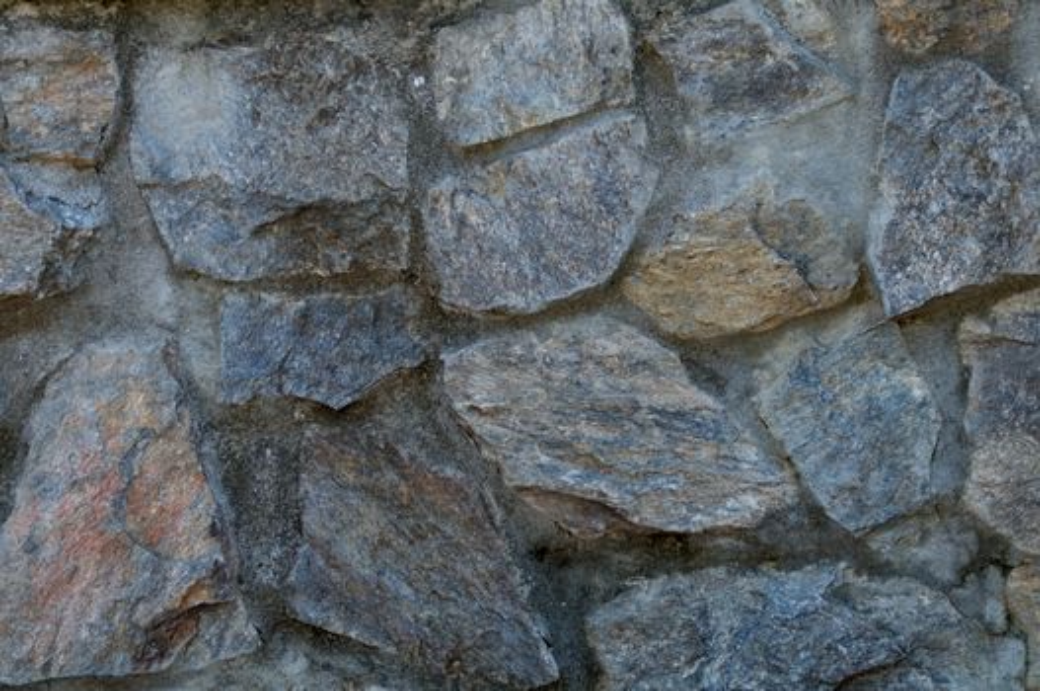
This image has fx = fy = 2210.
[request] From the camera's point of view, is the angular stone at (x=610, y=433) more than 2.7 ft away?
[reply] Yep.
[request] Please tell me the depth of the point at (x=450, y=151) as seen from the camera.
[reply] Approx. 6.5 ft.
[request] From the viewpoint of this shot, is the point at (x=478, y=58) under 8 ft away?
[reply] Yep.
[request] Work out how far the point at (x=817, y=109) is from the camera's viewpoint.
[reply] Approx. 6.3 ft.
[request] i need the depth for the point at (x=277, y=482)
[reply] Approx. 6.6 ft.
